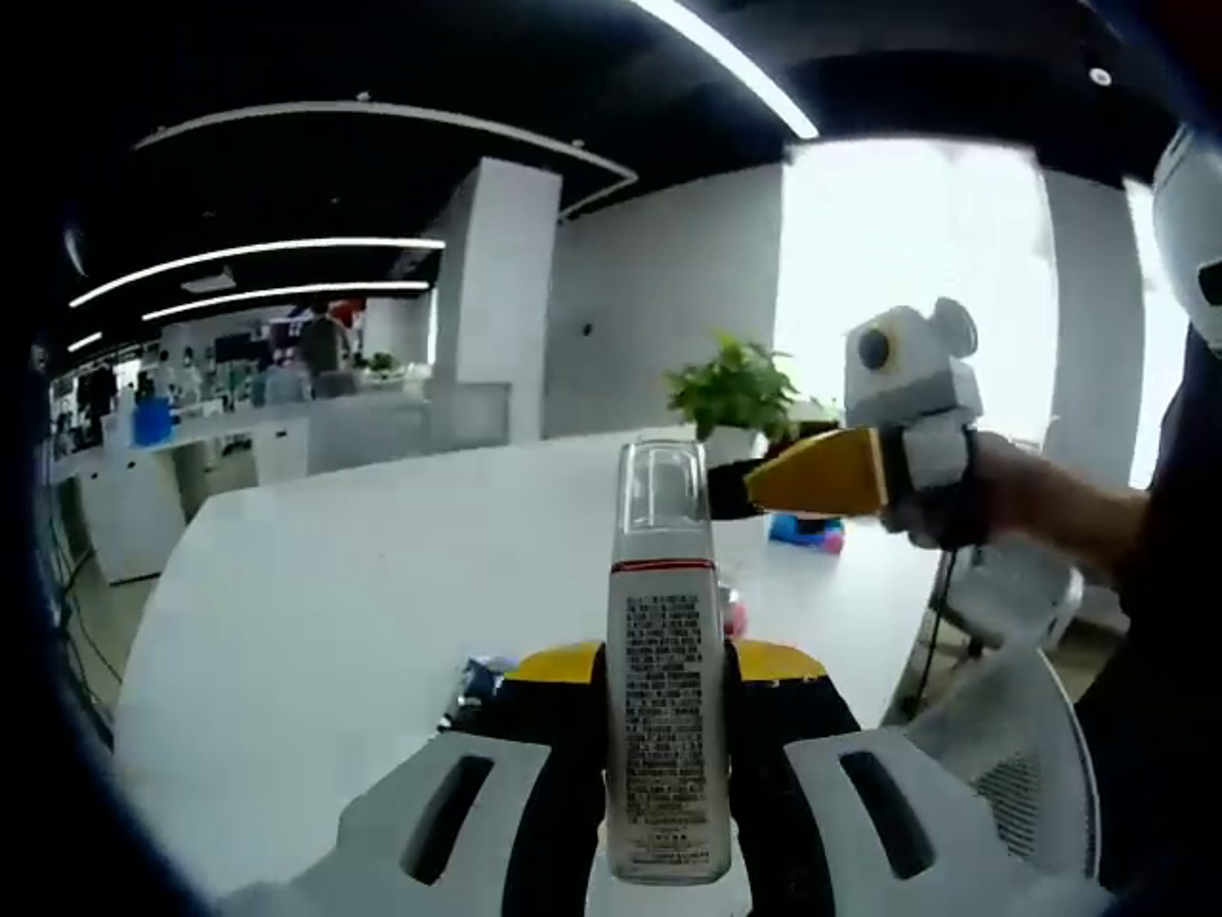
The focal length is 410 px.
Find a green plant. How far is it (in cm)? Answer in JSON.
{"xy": [736, 390], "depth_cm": 96.4}
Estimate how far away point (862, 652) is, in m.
0.377
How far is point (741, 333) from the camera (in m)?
2.275
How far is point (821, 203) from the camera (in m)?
1.778
